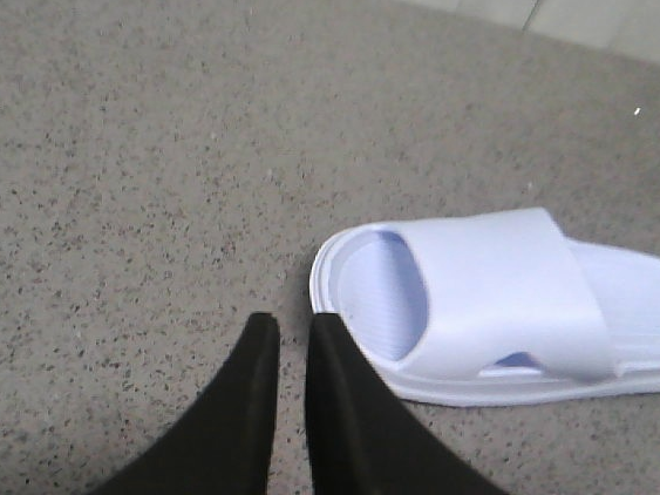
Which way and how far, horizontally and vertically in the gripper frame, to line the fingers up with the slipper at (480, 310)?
Right 8.3 cm, down 6.9 cm.
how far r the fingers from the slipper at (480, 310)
16.5 cm.
